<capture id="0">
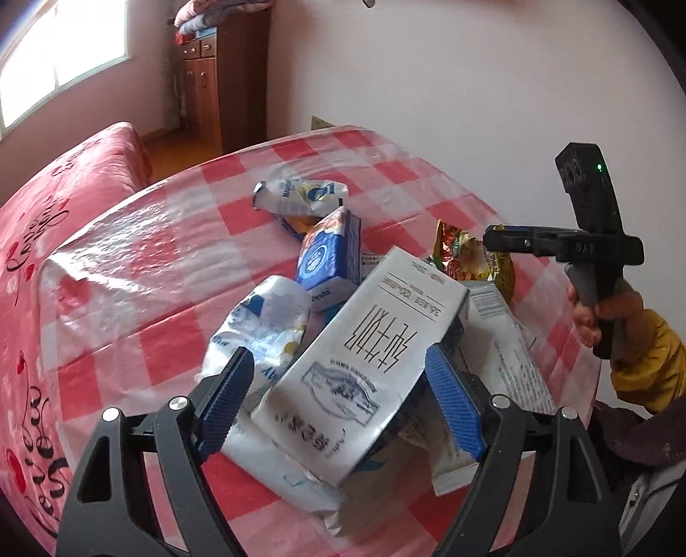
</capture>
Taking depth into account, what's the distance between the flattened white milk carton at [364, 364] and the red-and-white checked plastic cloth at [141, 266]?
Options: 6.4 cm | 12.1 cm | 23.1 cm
23.1 cm
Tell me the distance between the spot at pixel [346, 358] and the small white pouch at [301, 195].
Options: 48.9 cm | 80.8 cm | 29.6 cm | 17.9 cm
17.9 cm
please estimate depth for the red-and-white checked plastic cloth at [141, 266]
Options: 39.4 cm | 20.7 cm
20.7 cm
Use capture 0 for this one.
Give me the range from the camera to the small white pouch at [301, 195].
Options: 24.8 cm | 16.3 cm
24.8 cm
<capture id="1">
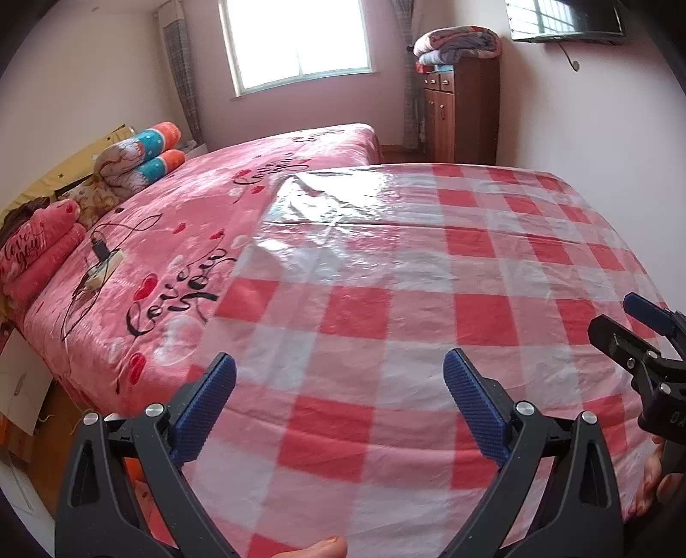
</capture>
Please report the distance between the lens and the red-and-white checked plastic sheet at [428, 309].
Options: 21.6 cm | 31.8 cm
21.6 cm
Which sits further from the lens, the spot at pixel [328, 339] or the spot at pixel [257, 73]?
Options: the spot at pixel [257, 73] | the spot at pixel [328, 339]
the spot at pixel [257, 73]
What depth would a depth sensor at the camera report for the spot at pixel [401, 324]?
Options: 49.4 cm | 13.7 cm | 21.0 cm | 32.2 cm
21.0 cm
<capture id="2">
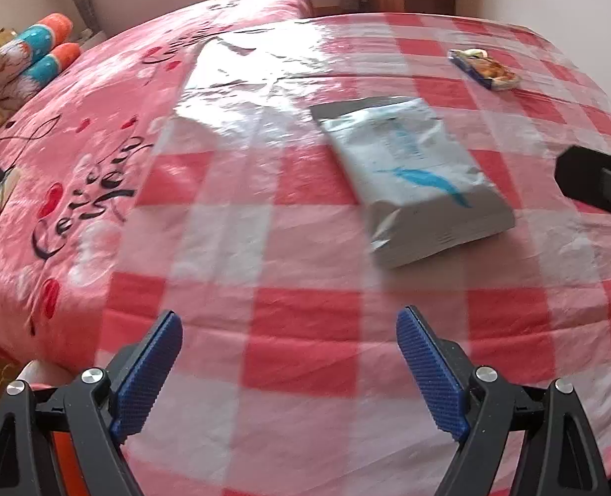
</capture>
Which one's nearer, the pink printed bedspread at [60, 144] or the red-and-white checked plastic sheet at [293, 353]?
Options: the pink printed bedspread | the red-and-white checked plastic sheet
the red-and-white checked plastic sheet
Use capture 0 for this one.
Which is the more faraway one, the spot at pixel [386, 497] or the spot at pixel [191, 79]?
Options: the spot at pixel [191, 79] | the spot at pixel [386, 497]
the spot at pixel [191, 79]
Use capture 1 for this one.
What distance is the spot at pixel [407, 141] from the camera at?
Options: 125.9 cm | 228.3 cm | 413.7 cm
228.3 cm
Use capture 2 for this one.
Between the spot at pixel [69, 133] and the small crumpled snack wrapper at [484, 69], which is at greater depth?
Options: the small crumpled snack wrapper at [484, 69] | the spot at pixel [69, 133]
the spot at pixel [69, 133]
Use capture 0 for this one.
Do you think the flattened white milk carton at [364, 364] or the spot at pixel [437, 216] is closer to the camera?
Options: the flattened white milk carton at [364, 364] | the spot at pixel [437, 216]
the flattened white milk carton at [364, 364]
